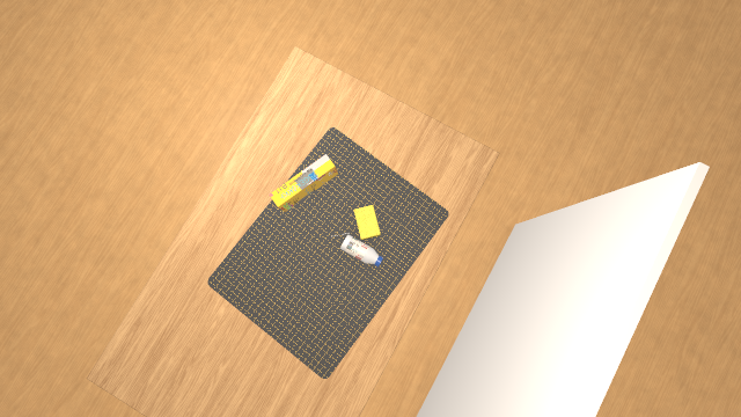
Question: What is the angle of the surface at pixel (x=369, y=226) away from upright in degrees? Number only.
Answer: 90

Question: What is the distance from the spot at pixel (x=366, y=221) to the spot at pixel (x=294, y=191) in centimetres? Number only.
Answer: 21.7

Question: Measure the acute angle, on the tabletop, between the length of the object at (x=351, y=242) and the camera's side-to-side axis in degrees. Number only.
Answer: 30

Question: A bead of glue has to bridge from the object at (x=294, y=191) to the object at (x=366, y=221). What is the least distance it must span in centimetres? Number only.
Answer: 12.0

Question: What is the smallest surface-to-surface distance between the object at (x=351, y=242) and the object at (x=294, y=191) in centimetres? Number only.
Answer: 16.6

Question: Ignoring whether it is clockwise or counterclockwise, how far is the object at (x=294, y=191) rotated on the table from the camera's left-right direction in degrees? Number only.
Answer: 36

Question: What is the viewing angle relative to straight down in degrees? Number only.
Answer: 9

